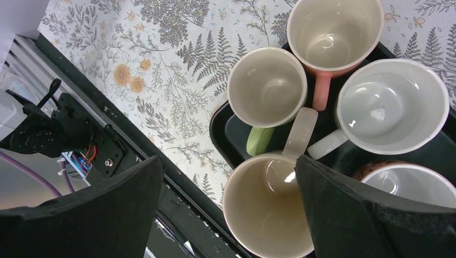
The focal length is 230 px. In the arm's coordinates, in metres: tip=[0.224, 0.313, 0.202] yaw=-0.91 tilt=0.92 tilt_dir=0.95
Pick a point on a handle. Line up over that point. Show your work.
Handle: pixel (260, 135)
Spot straight below the gripper: (270, 146)
Error right in the image ≈ -0.005 m
Error up in the image ≈ 0.013 m
Image right, in the arm's axes = (cos(yaw), sin(yaw)) = (cos(-0.91), sin(-0.91)) = (0.614, -0.790)
Image up, in the arm's axes = (-sin(yaw), cos(yaw)) = (0.790, 0.614)
Move = error right · image right + error up · image up = -0.005 · (0.614, -0.790) + 0.013 · (0.790, 0.614) = (0.007, 0.012) m
New position = tip + move = (0.224, 0.313) + (0.007, 0.012) = (0.231, 0.325) m
Distance to move = √(0.007² + 0.012²) = 0.014 m
Lined up before the move (within 0.02 m)? 0.014 < 0.02, so yes
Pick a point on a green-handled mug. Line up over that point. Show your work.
Green-handled mug: pixel (266, 91)
Spot straight below the gripper: (270, 146)
Error right in the image ≈ -0.016 m
Error up in the image ≈ 0.073 m
Image right, in the arm's axes = (cos(yaw), sin(yaw)) = (cos(-0.91), sin(-0.91)) = (0.614, -0.790)
Image up, in the arm's axes = (-sin(yaw), cos(yaw)) = (0.790, 0.614)
Move = error right · image right + error up · image up = -0.016 · (0.614, -0.790) + 0.073 · (0.790, 0.614) = (0.048, 0.057) m
New position = tip + move = (0.224, 0.313) + (0.048, 0.057) = (0.272, 0.370) m
Distance to move = √(0.048² + 0.057²) = 0.075 m
Lined up before the move (within 0.02 m)? 0.075 ≥ 0.02, so no
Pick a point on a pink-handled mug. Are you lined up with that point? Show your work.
Pink-handled mug: pixel (334, 27)
Spot straight below the gripper: (270, 146)
Error right in the image ≈ 0.072 m
Error up in the image ≈ 0.144 m
Image right, in the arm's axes = (cos(yaw), sin(yaw)) = (cos(-0.91), sin(-0.91)) = (0.614, -0.790)
Image up, in the arm's axes = (-sin(yaw), cos(yaw)) = (0.790, 0.614)
Move = error right · image right + error up · image up = 0.072 · (0.614, -0.790) + 0.144 · (0.790, 0.614) = (0.158, 0.032) m
New position = tip + move = (0.224, 0.313) + (0.158, 0.032) = (0.382, 0.345) m
Distance to move = √(0.158² + 0.032²) = 0.161 m
Lined up (within 0.02 m)? 0.161 ≥ 0.02, so no
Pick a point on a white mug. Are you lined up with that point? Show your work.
White mug: pixel (393, 107)
Spot straight below the gripper: (270, 146)
Error right in the image ≈ 0.138 m
Error up in the image ≈ 0.045 m
Image right, in the arm's axes = (cos(yaw), sin(yaw)) = (cos(-0.91), sin(-0.91)) = (0.614, -0.790)
Image up, in the arm's axes = (-sin(yaw), cos(yaw)) = (0.790, 0.614)
Move = error right · image right + error up · image up = 0.138 · (0.614, -0.790) + 0.045 · (0.790, 0.614) = (0.120, -0.081) m
New position = tip + move = (0.224, 0.313) + (0.120, -0.081) = (0.344, 0.232) m
Distance to move = √(0.120² + (-0.081)²) = 0.145 m
Lined up (within 0.02 m)? 0.145 ≥ 0.02, so no
